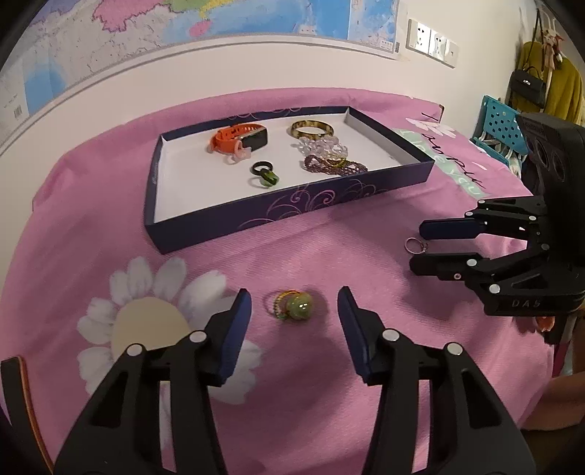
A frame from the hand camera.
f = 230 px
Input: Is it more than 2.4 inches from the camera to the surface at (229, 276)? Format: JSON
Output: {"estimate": true}
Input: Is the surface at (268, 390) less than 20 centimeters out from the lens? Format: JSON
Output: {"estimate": true}
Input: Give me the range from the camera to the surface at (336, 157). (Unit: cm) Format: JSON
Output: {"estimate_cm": 24.7}
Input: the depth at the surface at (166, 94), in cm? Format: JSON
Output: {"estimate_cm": 27.3}
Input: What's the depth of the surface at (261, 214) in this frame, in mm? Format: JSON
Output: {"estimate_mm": 170}
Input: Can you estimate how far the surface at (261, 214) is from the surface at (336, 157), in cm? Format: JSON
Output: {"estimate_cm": 13.1}
